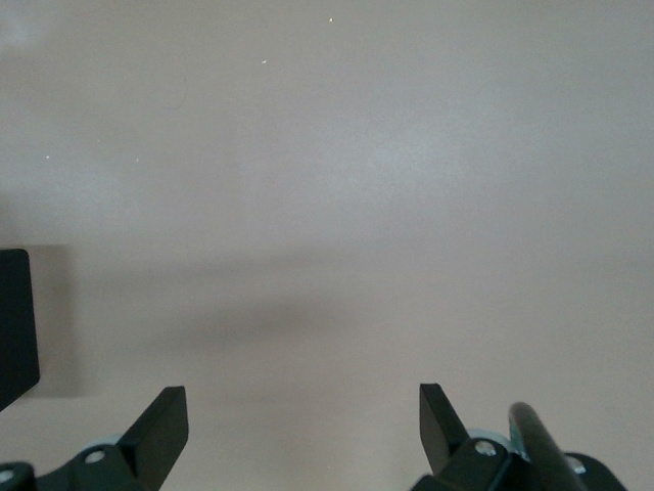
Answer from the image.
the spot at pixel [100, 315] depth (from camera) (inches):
25
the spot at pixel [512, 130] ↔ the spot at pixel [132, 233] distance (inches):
23
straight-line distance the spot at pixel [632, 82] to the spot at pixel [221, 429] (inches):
32
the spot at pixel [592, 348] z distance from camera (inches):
24
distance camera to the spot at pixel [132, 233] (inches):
24
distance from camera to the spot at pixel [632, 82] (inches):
22
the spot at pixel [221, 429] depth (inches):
25
